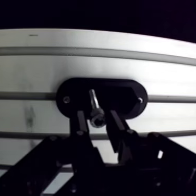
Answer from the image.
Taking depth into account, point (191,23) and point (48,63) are 7.3 inches apart.
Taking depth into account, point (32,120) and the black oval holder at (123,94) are 4.2 inches apart.
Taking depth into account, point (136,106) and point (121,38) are 3.0 inches apart.
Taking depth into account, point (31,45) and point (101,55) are 3.0 inches apart.
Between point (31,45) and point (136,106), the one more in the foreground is point (31,45).
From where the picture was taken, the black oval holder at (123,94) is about 8.6 inches away.
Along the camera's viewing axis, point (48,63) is 8.0 inches out.
